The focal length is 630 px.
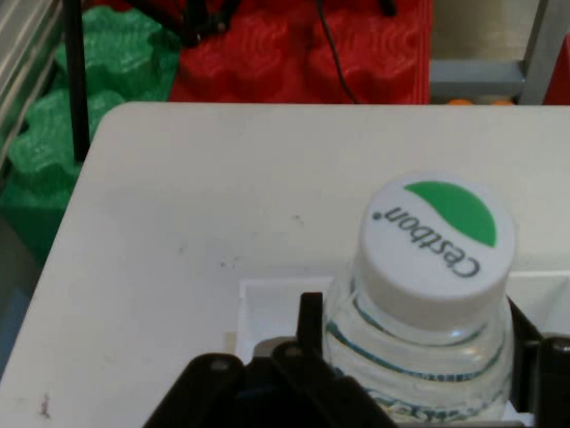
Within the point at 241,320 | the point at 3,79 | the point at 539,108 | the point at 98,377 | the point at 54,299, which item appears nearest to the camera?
the point at 241,320

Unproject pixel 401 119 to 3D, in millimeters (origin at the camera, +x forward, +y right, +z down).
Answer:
(564, 104, -84)

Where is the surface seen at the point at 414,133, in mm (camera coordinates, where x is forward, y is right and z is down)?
(553, 114, -71)

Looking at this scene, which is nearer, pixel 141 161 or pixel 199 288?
pixel 199 288

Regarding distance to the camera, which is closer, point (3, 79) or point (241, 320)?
point (241, 320)

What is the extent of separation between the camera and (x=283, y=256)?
1.600 ft

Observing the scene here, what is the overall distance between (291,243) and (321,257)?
0.027 metres

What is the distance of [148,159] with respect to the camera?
0.562 m

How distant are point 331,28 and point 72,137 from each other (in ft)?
1.033

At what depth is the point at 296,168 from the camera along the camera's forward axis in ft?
1.774

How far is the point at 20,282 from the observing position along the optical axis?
0.875 meters

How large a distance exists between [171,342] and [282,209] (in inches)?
5.51

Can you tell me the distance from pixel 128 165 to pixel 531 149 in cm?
34.7

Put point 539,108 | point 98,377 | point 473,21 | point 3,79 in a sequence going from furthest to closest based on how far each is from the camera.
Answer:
point 473,21
point 3,79
point 539,108
point 98,377

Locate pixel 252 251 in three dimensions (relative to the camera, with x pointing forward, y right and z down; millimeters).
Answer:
(493, -25, 30)

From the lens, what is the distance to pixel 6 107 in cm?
67.2

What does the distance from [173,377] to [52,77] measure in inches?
18.72

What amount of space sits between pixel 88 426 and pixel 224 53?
1.474ft

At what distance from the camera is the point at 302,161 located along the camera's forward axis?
0.545m

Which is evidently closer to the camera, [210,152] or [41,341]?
[41,341]

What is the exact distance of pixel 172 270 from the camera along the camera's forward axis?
19.22 inches

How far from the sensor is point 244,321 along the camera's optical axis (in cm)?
37.3

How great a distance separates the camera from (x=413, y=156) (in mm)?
537
